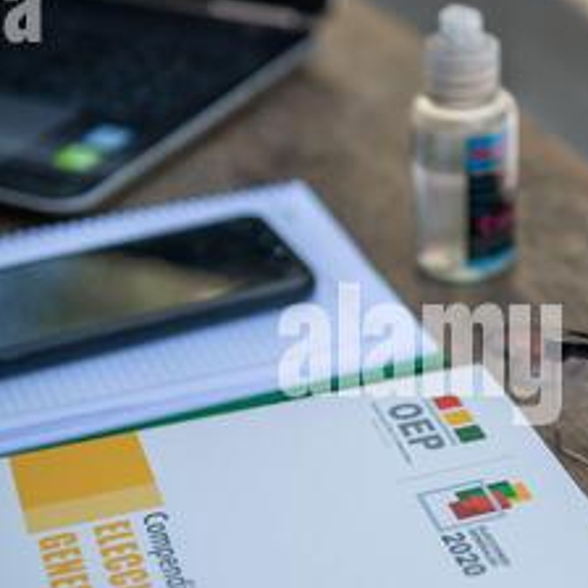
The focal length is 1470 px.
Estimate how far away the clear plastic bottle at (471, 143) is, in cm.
74.4
